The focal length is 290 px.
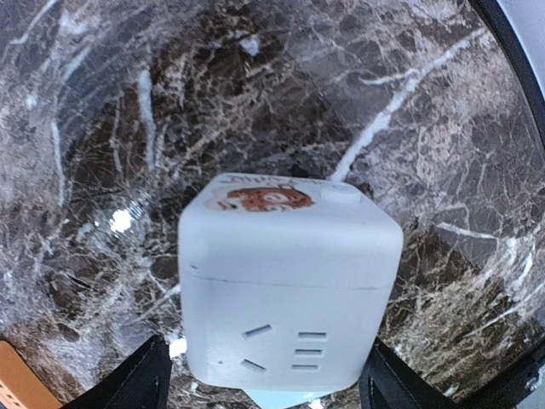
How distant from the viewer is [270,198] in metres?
0.079

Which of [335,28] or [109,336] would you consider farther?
[109,336]

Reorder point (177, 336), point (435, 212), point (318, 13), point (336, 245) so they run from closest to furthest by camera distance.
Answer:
1. point (336, 245)
2. point (318, 13)
3. point (435, 212)
4. point (177, 336)

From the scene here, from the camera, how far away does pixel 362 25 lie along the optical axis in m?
0.098

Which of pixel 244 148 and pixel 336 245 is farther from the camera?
pixel 244 148

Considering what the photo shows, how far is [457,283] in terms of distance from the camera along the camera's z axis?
0.130 metres

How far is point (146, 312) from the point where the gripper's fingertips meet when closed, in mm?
76

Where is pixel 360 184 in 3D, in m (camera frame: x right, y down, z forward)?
(0.040, -0.009, 0.117)

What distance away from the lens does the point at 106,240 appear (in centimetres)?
12.6

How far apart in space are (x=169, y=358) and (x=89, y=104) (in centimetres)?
11.0

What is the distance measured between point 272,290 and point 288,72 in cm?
8.1

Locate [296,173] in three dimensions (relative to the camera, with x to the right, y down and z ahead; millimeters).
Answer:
(13, -13, 116)

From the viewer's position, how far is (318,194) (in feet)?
0.280

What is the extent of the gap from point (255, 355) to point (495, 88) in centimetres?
15.1

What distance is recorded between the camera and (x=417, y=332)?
14.0cm

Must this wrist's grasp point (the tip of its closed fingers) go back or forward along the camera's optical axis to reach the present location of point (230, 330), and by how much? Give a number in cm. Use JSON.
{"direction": "back", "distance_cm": 2.5}

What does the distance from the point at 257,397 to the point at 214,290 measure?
88 millimetres

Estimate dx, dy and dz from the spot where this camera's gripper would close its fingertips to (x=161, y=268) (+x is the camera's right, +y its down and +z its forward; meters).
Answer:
(-0.049, -0.022, 0.036)

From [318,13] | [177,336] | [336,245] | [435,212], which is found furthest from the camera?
[177,336]

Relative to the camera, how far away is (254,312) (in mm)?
67

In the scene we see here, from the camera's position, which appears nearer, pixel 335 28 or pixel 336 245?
pixel 336 245

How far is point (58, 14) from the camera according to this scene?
0.311 ft

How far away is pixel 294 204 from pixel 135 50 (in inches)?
3.65

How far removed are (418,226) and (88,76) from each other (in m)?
0.164

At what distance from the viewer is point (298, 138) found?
11.2cm

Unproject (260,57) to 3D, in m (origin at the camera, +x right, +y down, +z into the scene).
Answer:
(-0.002, -0.057, 0.103)

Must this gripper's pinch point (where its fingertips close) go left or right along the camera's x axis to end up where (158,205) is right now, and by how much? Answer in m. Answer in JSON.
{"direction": "left", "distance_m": 0.046}
